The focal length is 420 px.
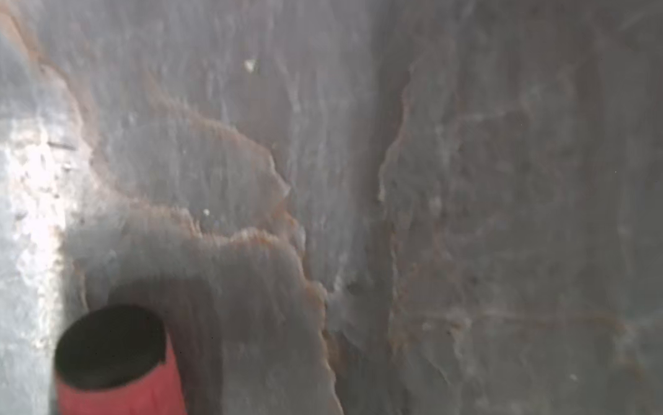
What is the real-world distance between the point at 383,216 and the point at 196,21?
47 millimetres

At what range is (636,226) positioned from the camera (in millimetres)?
98

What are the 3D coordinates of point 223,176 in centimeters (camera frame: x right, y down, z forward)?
(-2.0, -0.5, 7.4)

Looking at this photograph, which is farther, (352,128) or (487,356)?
(487,356)

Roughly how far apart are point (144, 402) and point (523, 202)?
0.08 m

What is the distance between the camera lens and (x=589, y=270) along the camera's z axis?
0.10 m

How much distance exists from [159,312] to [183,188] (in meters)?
0.03

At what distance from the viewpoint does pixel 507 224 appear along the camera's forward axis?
9.1cm

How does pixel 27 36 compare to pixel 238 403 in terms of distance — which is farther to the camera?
pixel 238 403

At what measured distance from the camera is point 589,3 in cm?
8.2

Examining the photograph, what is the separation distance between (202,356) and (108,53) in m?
0.06

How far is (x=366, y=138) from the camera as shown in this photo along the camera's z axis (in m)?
0.08

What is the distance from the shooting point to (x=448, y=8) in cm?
7.6

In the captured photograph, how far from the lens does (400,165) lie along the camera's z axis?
8.2cm

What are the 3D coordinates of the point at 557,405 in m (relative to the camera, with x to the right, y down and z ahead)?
(0.049, 0.042, 0.108)

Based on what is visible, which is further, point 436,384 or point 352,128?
point 436,384

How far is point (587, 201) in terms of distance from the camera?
0.09m

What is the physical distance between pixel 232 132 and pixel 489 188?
49 millimetres

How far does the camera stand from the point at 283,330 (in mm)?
86

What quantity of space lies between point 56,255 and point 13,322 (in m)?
0.02

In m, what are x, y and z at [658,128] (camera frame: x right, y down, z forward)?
(0.056, -0.013, 0.092)
